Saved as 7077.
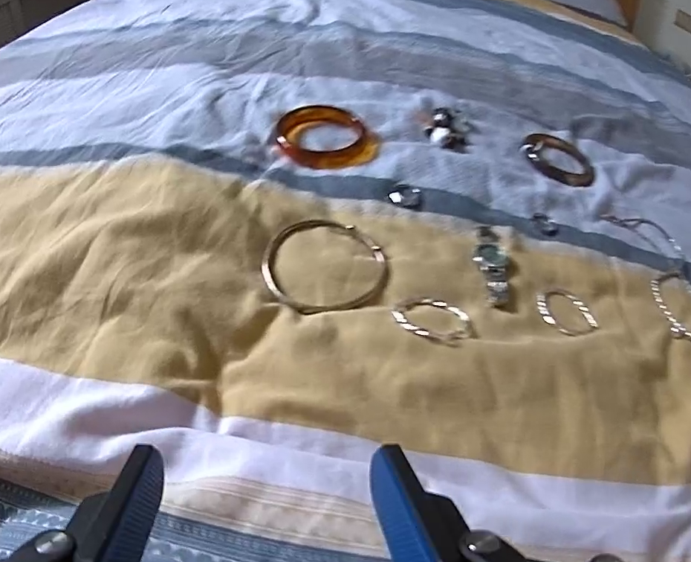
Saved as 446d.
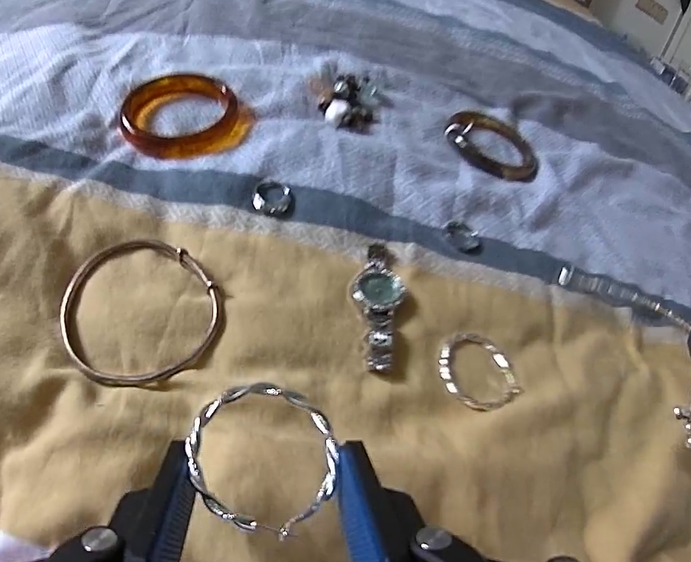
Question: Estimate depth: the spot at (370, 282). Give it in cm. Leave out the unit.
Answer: 21.1

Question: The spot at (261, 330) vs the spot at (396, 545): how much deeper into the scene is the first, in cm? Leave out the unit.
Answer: 10.9

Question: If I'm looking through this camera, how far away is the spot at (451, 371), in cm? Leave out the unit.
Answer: 19.6

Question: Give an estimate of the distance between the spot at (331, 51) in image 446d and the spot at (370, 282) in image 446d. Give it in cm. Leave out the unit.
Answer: 24.9

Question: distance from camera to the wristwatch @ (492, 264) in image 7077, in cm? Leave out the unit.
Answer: 27.3

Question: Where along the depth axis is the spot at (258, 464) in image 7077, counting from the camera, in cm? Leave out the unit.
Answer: 16.2

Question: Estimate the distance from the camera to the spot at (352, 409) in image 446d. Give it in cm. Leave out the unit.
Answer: 16.9

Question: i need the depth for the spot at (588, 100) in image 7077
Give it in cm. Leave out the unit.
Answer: 53.3

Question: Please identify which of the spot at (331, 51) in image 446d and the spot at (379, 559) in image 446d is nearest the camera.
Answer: spot at (379, 559) in image 446d

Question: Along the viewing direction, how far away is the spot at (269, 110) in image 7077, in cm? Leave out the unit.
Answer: 38.2

